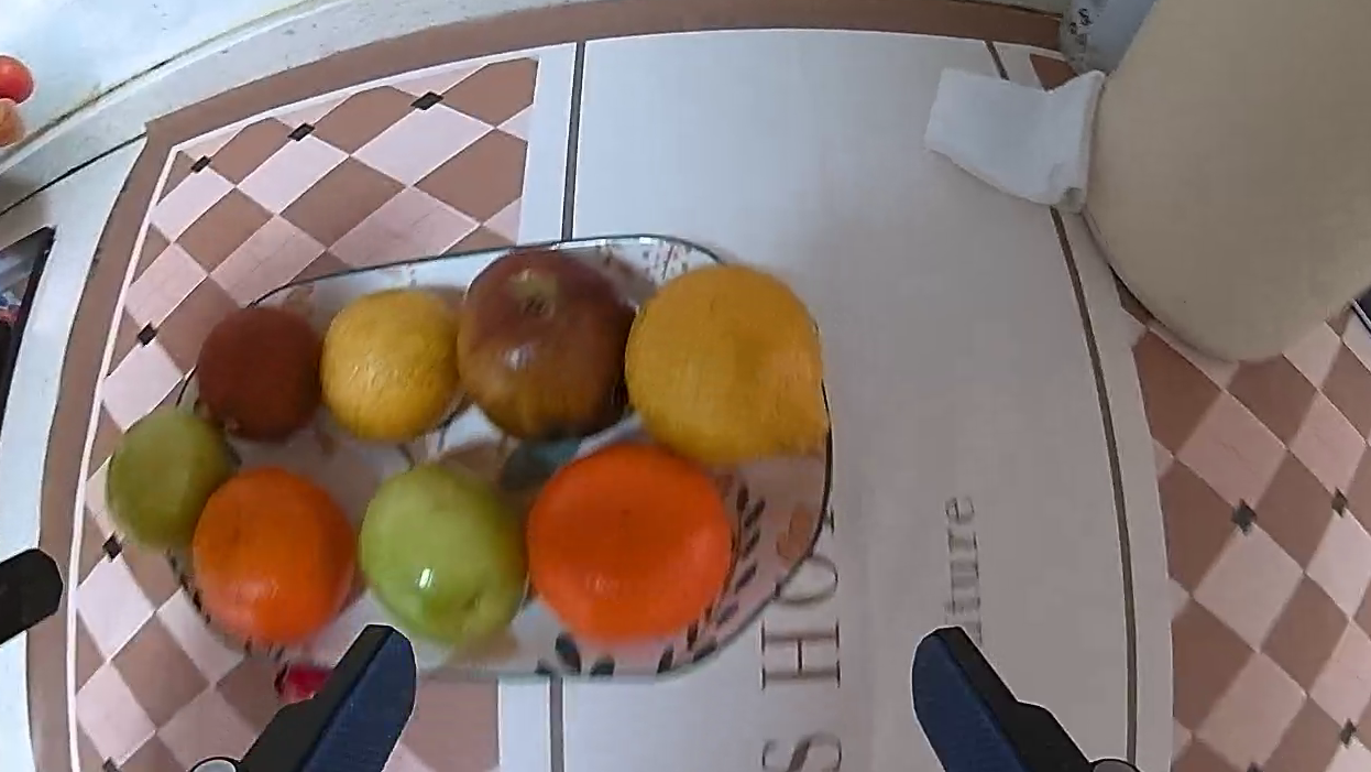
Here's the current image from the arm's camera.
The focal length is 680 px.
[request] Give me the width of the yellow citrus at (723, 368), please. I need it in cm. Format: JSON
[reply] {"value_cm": 5.7}
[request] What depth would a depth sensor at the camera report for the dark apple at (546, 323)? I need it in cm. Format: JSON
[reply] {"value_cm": 20.1}
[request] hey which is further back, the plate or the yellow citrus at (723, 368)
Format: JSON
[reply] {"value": "plate"}
